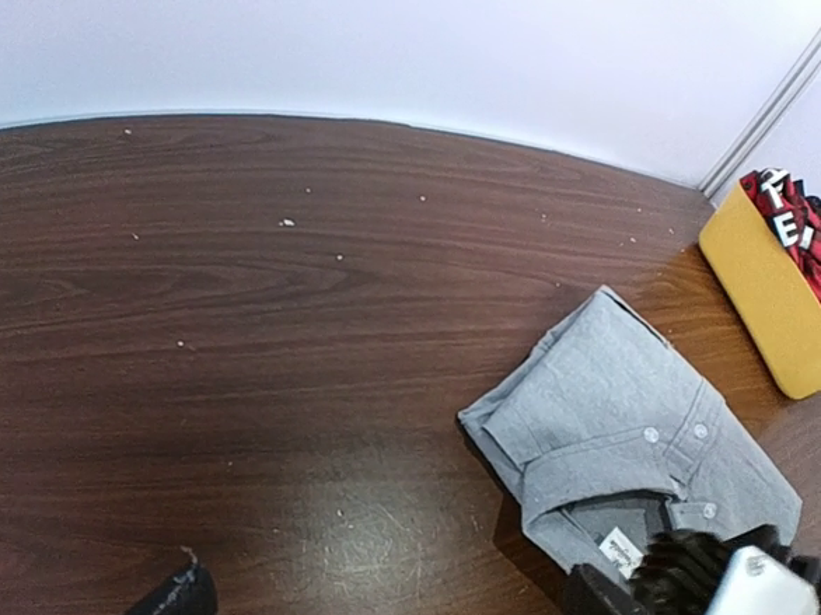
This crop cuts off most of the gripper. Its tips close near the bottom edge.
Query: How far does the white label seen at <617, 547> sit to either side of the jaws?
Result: 15.0 cm to the right.
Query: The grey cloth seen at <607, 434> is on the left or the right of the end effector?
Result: Right.
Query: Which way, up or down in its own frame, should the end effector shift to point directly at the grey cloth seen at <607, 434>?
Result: Down.
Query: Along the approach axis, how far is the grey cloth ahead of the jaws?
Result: 19.0 cm.
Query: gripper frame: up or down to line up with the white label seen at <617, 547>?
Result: Down.
